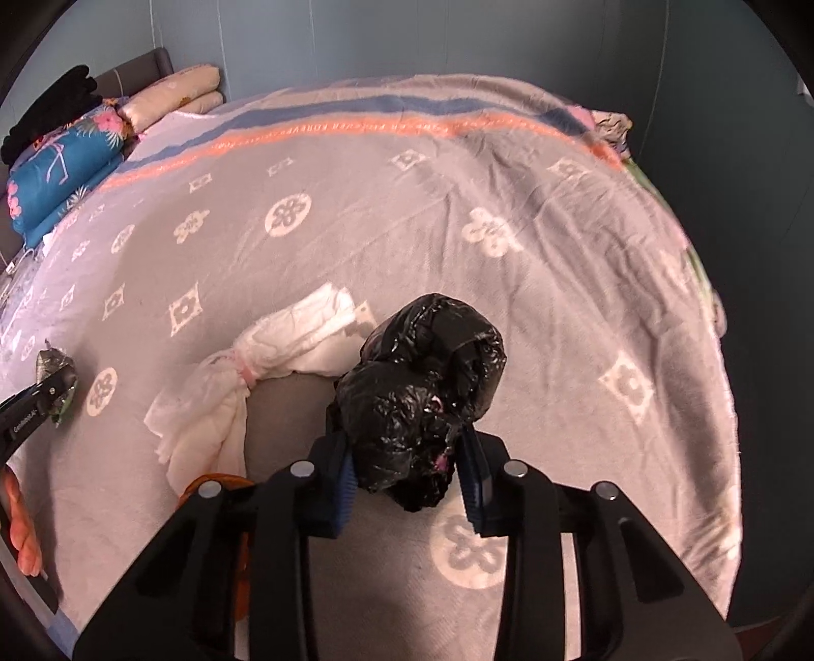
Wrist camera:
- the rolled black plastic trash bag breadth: 4.7 cm.
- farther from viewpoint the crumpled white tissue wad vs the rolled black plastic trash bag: The crumpled white tissue wad.
